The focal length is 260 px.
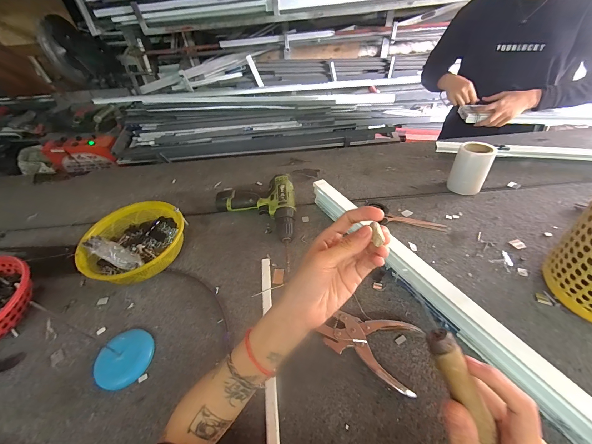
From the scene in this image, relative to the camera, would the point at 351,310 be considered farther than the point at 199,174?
No

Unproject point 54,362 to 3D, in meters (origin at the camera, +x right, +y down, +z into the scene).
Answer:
(-0.382, 0.222, 0.407)

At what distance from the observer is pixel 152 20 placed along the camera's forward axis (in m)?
1.239

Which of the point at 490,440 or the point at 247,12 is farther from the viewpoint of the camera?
the point at 247,12

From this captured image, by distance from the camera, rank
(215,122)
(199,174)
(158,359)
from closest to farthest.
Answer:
(158,359)
(199,174)
(215,122)

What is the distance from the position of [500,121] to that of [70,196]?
1.362 metres

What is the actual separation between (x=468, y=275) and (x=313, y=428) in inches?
14.56

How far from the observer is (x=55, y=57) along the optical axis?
1.510m

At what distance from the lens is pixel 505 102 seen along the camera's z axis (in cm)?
82.4

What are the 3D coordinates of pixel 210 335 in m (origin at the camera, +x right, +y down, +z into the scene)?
(-0.142, 0.189, 0.428)

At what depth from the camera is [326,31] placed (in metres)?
1.533

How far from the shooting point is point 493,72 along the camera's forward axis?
0.899 metres

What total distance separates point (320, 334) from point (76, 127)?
1967 mm

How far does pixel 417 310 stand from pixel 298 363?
216mm

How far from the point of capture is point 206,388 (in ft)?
0.920

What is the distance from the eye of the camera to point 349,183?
69.0 cm

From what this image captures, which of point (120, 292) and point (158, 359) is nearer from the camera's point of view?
point (158, 359)

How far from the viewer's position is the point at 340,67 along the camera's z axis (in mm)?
1681

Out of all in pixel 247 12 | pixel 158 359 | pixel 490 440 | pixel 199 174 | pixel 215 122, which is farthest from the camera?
pixel 215 122

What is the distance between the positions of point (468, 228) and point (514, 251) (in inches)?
3.43

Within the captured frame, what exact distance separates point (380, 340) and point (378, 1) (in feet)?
4.940

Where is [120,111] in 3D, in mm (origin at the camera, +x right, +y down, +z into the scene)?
(-1071, -672, 1569)

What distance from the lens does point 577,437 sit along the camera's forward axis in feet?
0.992
